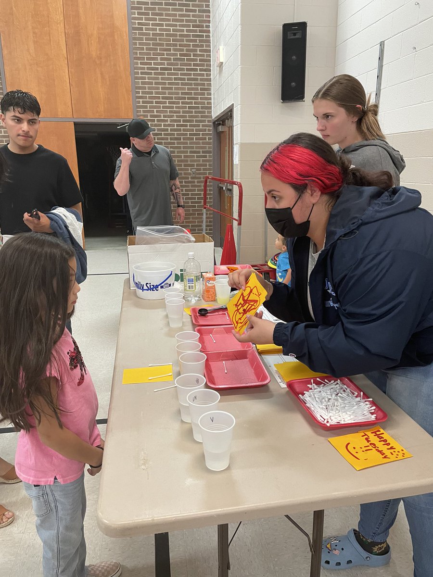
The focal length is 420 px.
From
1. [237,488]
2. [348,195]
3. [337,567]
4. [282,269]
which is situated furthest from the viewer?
[282,269]

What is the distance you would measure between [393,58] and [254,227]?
2.19 metres

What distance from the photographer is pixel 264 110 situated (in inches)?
181

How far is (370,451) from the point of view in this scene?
1068mm

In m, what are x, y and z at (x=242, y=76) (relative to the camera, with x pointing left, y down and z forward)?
(-0.28, -2.29, 4.49)

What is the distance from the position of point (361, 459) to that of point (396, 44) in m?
3.43

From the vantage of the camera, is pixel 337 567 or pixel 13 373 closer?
pixel 13 373

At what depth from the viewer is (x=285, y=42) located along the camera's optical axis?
4328 mm

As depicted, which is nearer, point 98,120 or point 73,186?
point 73,186

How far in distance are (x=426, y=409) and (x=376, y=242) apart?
0.57 metres

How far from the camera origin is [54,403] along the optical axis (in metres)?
1.16

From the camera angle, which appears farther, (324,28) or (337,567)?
(324,28)

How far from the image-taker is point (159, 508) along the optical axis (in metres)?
0.90

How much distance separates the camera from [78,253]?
2357 mm

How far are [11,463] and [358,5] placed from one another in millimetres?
4694

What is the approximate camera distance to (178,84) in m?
7.02

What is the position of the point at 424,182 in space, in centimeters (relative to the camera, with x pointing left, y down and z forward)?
(-149, -76, 298)

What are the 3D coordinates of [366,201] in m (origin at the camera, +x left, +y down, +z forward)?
(-0.44, -0.26, 1.23)

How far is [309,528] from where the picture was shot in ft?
5.98

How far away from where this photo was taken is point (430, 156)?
288 cm

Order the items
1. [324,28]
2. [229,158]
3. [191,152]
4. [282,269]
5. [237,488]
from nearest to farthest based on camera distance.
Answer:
1. [237,488]
2. [282,269]
3. [324,28]
4. [229,158]
5. [191,152]

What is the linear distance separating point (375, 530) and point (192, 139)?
6.75 meters

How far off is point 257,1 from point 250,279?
416cm
